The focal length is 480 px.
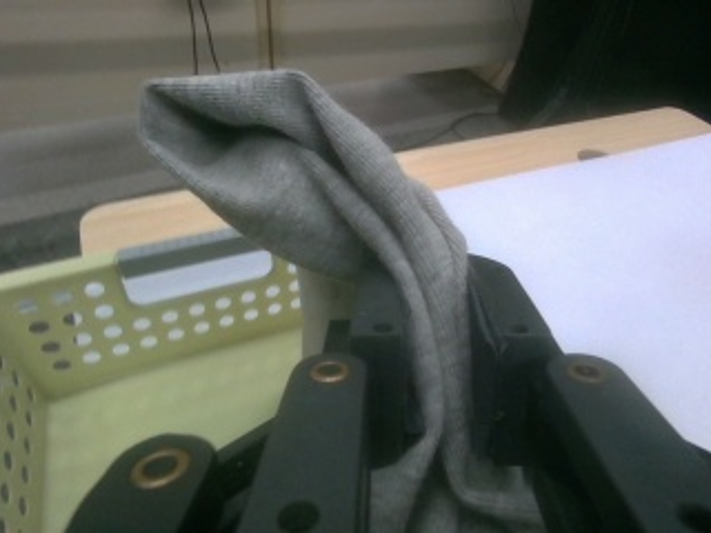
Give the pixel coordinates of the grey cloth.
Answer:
(358, 223)

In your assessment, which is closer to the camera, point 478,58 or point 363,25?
point 363,25

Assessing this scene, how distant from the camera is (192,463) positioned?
0.194ft

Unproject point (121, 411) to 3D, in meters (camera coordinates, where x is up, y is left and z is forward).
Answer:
(-0.082, 0.131, 0.278)

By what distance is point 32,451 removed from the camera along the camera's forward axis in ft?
0.80

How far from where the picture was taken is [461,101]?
2034mm

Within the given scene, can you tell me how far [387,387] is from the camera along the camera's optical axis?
7.7 centimetres

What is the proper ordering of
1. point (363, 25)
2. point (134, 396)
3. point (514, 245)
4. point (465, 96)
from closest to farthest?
1. point (134, 396)
2. point (514, 245)
3. point (363, 25)
4. point (465, 96)

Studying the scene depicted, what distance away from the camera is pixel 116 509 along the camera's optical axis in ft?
0.17

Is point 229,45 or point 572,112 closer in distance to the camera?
point 229,45

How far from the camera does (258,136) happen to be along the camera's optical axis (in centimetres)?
9.9

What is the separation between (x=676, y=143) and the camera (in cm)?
56.3

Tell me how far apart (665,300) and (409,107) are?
170.8 centimetres

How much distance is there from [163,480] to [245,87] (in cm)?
6.9

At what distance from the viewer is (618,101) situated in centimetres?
138.5

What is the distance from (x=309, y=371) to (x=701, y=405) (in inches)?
13.39

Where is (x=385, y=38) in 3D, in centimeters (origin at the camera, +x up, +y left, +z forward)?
(74.3, -10.0, 156.6)

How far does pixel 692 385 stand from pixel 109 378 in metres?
0.38
